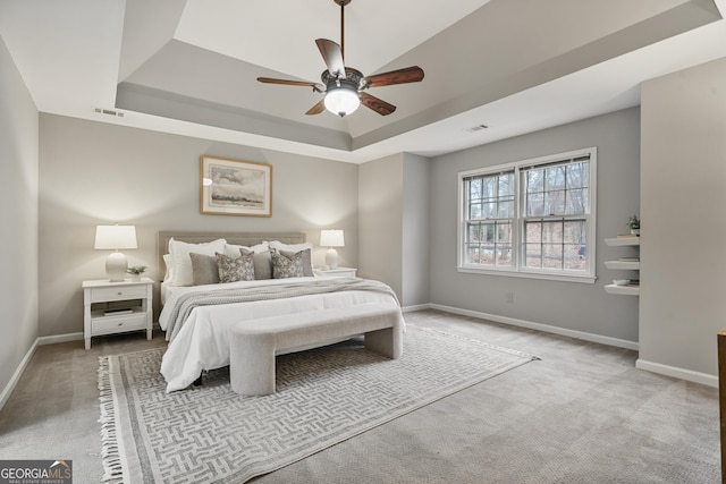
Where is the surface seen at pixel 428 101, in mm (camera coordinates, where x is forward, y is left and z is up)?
(4266, -779, 1680)

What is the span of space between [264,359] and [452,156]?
14.2 feet

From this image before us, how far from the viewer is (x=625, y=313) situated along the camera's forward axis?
3.82 m

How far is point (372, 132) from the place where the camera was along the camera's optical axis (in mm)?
5219

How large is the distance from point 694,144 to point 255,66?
13.9 feet

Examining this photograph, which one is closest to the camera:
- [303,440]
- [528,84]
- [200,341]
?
[303,440]

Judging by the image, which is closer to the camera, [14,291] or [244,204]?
[14,291]

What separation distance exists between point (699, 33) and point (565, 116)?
159 cm

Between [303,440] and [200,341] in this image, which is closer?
[303,440]

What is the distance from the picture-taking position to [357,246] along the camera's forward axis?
255 inches

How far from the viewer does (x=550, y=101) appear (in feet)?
11.9

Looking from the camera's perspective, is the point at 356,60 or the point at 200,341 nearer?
the point at 200,341

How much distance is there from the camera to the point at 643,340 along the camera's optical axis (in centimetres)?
321

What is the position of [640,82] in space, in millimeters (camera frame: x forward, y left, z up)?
(3184, -2473, 1426)

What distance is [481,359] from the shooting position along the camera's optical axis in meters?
3.41

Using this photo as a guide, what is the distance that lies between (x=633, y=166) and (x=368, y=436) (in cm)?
379

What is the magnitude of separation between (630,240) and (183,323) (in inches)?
158

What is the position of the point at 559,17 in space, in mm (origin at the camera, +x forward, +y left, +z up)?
(2844, -1567, 1789)

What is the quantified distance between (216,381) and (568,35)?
13.2ft

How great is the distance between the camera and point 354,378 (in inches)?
116

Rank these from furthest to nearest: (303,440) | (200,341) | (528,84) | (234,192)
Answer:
(234,192) > (528,84) > (200,341) > (303,440)

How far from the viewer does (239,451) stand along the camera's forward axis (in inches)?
75.8

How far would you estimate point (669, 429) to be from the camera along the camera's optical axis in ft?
7.18
